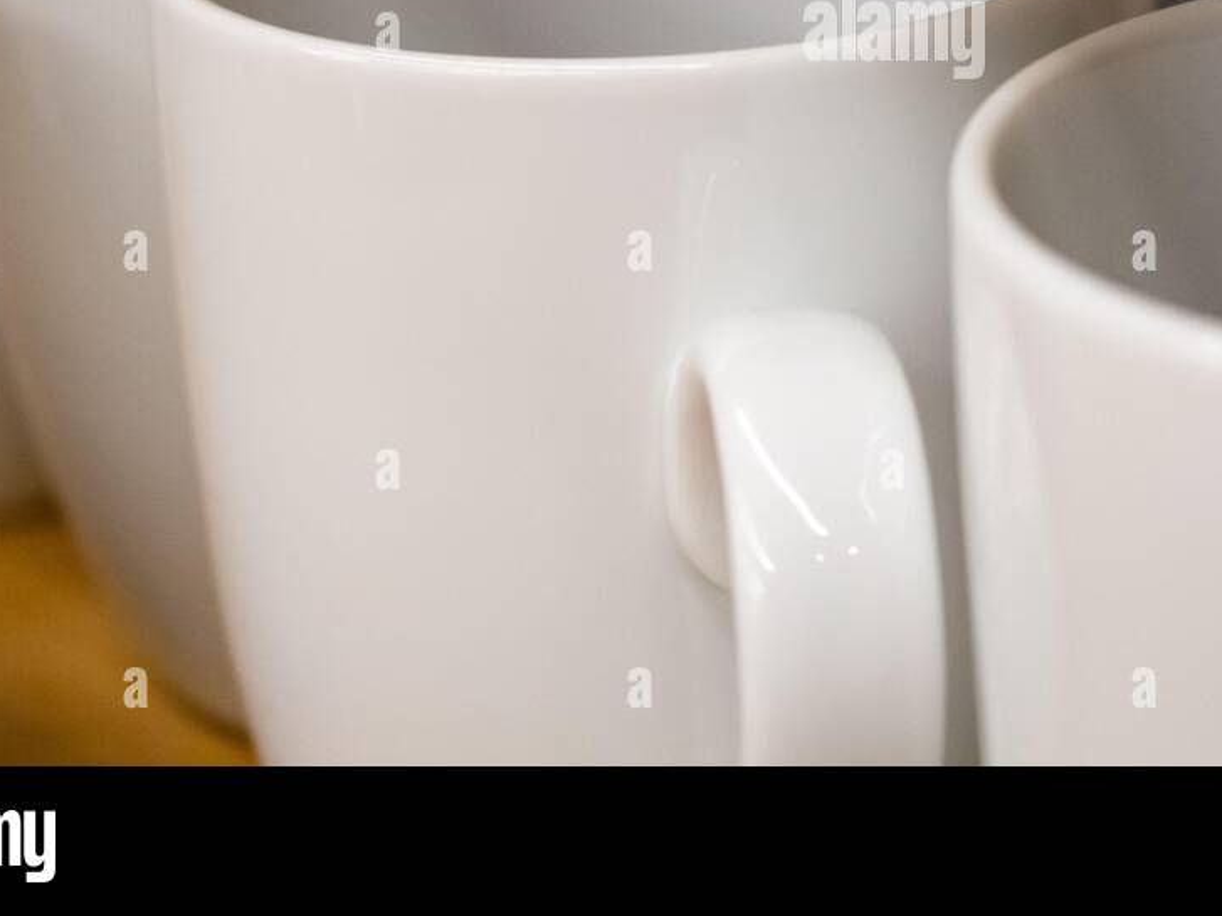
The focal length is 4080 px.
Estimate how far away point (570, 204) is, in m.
0.33
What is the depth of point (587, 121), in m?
0.33
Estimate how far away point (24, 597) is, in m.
0.45
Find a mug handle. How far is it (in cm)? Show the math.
Pixel: (812, 536)
Edges: (760, 313), (864, 763)
Span in pixels = √((864 − 760)² + (763 − 313)²) = 462 px
True span ≈ 3.6 cm
Distance = focal length × true span / span in pixels = 4080 × 3.6 / 462 = 31.8 cm
